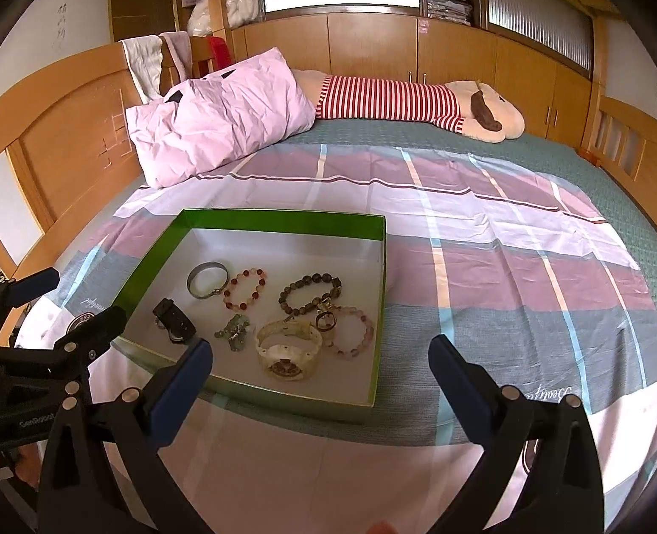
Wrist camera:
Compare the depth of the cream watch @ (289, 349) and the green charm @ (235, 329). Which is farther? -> the green charm
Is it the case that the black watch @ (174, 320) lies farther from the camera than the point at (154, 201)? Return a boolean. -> false
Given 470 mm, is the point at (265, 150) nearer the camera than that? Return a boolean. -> false
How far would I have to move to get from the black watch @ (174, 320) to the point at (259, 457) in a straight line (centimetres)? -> about 15.3 cm
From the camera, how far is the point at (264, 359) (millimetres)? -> about 215 mm
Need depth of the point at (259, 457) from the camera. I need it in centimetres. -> about 18.1 cm
